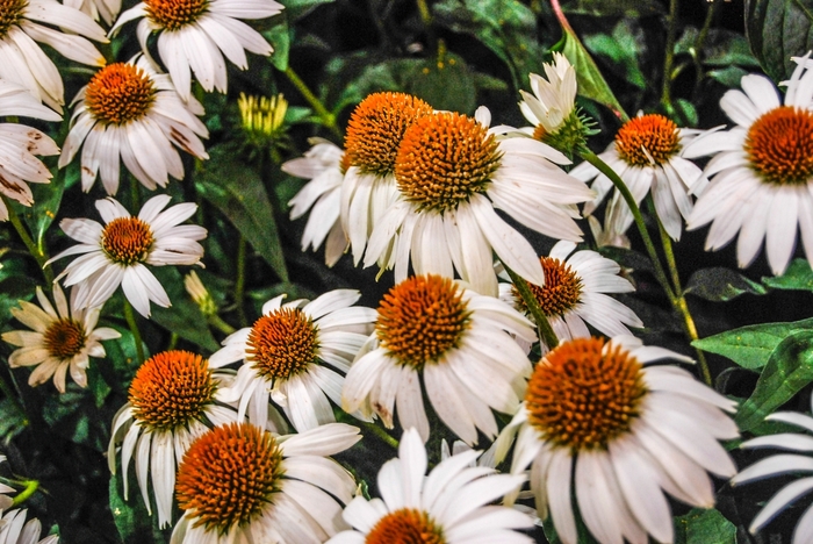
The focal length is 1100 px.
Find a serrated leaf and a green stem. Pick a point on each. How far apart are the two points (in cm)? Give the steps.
Serrated leaf: at (243, 205), depth ≈ 62.5 cm
Green stem: at (534, 309), depth ≈ 44.8 cm
Difference across the image ≈ 15.4 cm
Depth difference = 62.5 - 44.8 = 17.7 cm
Total distance = sqrt(difference across the image^2 + depth difference^2) = sqrt(15.4^2 + 17.7^2) = 23.5 cm
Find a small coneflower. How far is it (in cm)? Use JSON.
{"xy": [441, 358], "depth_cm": 43.0}
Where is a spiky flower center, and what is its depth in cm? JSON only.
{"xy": [584, 394], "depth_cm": 39.1}
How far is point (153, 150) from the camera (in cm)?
58.3
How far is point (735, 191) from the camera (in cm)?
43.8
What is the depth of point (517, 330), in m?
0.432
